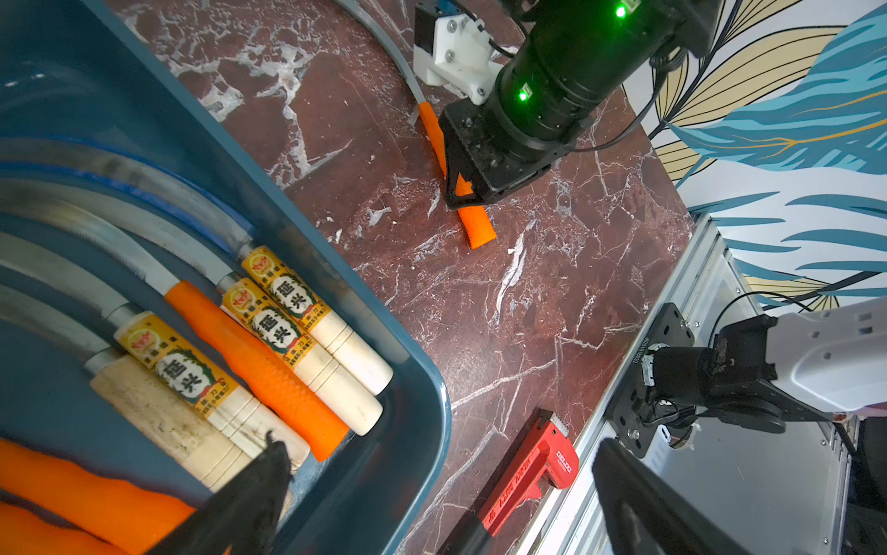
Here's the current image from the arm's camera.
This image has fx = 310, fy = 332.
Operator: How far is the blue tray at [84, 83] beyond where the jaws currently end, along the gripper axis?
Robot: 162 millimetres.
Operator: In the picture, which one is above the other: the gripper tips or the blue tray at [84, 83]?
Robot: The blue tray at [84, 83].
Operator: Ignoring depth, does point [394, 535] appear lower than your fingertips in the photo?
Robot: Yes.
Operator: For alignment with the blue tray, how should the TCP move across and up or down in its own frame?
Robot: Left: 224 millimetres / up: 102 millimetres.
